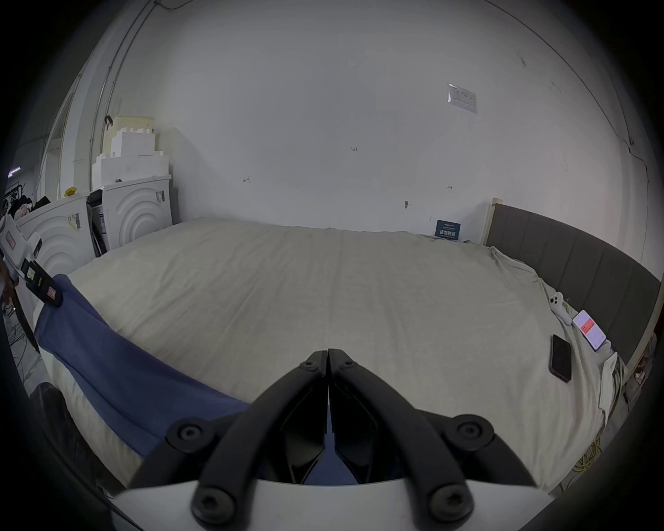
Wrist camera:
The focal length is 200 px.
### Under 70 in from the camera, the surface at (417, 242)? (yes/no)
Yes

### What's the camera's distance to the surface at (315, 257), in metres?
0.634

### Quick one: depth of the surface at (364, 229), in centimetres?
113.9

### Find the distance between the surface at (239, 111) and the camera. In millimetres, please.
884

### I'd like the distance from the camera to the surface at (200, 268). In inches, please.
19.2

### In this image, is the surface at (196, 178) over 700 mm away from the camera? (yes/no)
Yes

